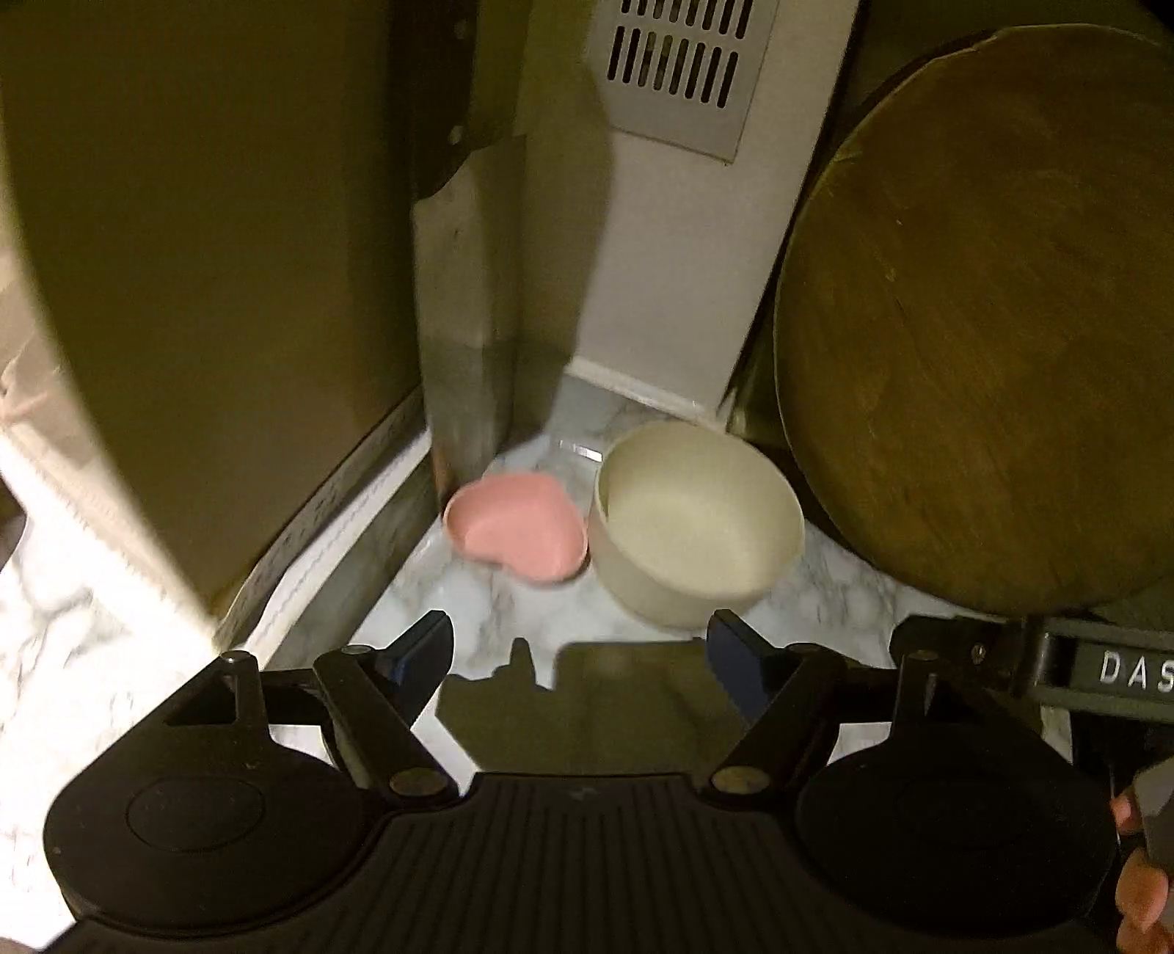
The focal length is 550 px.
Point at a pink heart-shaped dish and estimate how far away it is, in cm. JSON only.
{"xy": [518, 525], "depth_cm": 31.8}
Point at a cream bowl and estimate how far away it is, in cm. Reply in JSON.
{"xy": [694, 525], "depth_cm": 34.6}
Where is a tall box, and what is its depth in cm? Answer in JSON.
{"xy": [184, 294], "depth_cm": 11.5}
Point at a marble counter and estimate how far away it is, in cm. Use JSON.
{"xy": [514, 610], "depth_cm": 28.8}
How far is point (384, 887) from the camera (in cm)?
4.1
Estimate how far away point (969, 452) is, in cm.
25.2
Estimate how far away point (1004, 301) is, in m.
0.190
